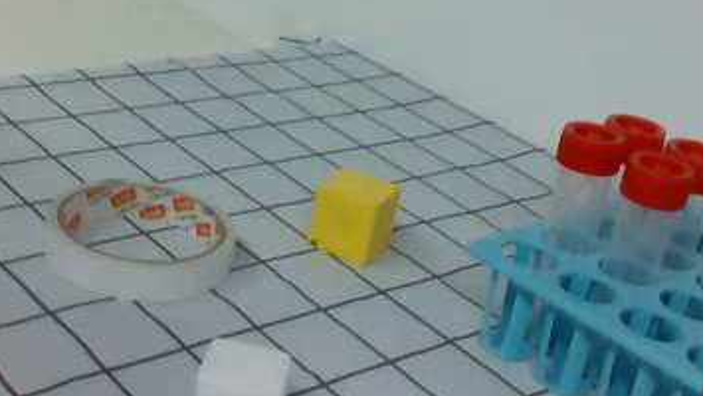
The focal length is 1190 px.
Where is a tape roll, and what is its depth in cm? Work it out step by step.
Location: (94, 244)
Endpoints: (48, 229), (235, 252)
Span in pixels = sqrt((235 - 48)**2 + (252 - 229)**2) = 188 px
Actual span ~ 8.9 cm
Distance = focal length * actual span / span in pixels = 1190 * 8.9 / 188 = 56.3 cm
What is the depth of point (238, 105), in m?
0.79
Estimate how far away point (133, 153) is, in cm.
69.7
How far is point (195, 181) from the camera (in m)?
0.68
